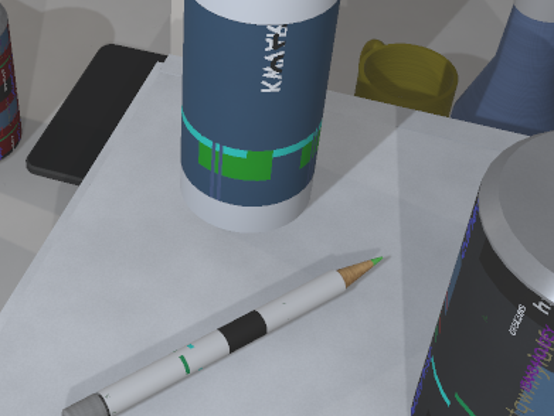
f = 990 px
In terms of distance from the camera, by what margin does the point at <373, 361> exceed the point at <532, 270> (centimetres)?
11.1 cm.

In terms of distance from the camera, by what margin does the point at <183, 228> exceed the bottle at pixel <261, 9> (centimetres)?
7.4 cm.

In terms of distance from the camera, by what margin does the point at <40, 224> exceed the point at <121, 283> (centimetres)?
28.9 cm.

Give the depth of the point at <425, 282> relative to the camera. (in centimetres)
38.5 cm.

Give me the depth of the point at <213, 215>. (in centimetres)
39.3 cm.

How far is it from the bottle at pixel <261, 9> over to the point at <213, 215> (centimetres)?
10.2 cm.

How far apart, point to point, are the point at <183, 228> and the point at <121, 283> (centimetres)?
3.7 cm.

